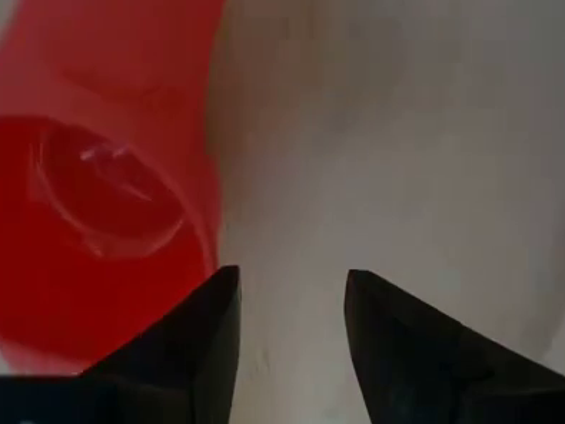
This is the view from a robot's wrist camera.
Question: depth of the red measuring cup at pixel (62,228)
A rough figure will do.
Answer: 14 centimetres

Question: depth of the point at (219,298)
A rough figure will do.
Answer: 8 centimetres

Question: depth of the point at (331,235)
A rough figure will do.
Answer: 16 centimetres

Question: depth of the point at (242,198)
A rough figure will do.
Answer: 15 centimetres

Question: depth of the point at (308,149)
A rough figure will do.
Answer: 14 centimetres

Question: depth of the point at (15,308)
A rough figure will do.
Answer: 12 centimetres

